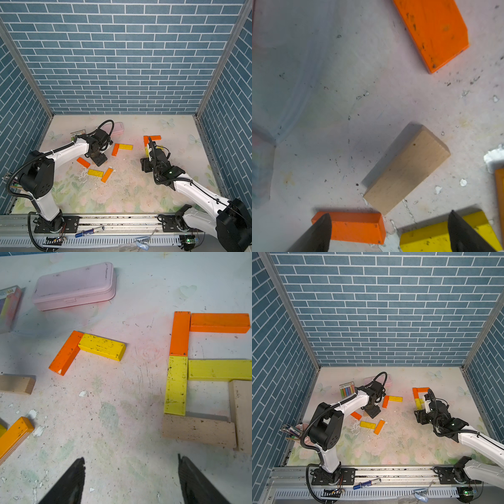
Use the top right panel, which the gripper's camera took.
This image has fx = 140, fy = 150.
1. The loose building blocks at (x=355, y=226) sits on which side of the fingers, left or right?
left
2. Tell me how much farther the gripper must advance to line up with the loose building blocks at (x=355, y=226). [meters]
0.036 meters
